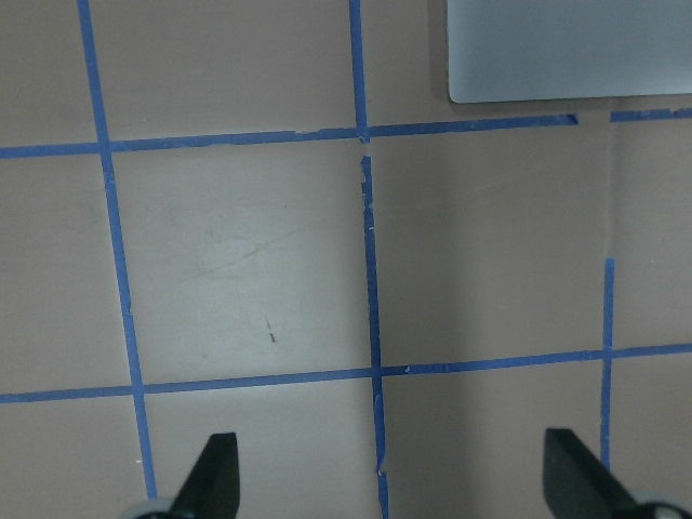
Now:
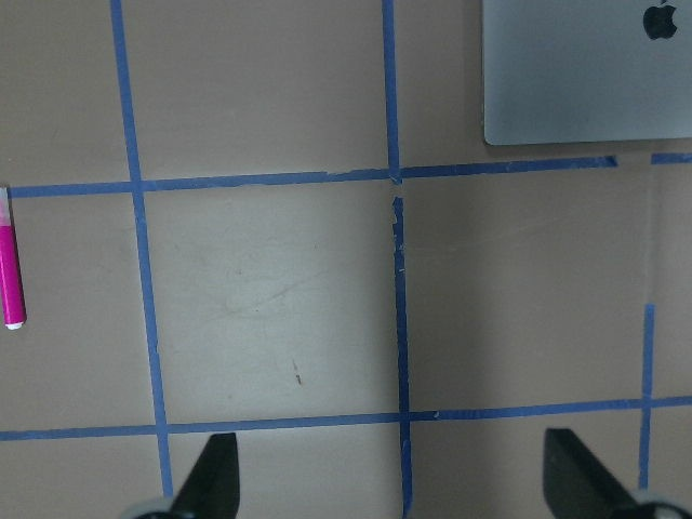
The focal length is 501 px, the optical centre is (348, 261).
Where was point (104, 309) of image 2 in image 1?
[75, 272]
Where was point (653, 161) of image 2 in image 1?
[612, 119]
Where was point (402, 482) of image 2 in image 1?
[375, 435]
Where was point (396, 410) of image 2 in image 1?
[368, 365]
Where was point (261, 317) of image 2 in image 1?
[233, 277]
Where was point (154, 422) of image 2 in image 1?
[129, 382]
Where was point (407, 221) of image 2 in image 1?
[375, 179]
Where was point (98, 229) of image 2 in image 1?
[67, 191]
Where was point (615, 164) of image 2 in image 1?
[576, 122]
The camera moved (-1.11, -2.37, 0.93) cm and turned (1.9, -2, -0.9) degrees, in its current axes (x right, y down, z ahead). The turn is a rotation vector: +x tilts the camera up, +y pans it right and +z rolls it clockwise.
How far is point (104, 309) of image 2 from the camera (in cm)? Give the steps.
Same point in image 1: (75, 272)
Lens distortion: small
Corrected for the turn = (75, 272) rotated by (-1.9, 2, 0.9) degrees = (97, 284)
Parallax in y = 284 − 309 = -25 px
Pixels from centre = 284 − 261 = 23 px
Depth = (focal length × move down − pixels from centre × move ahead) / parallax = (501 × (-2.37) − 23 × 0.93) / (-25) = (-1187.37 − 21.39) / (-25) = -1208.76 / (-25) = 48.4 cm
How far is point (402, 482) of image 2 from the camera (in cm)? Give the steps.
Same point in image 1: (375, 435)
Lens distortion: small
Corrected for the turn = (375, 435) rotated by (-1.9, 2, 0.9) degrees = (390, 455)
Parallax in y = 455 − 482 = -27 px
Pixels from centre = 455 − 261 = 194 px
Depth = (focal length × move down − pixels from centre × move ahead) / parallax = (501 × (-2.37) − 194 × 0.93) / (-27) = (-1187.37 − 180.42) / (-27) = -1367.79 / (-27) = 50.7 cm
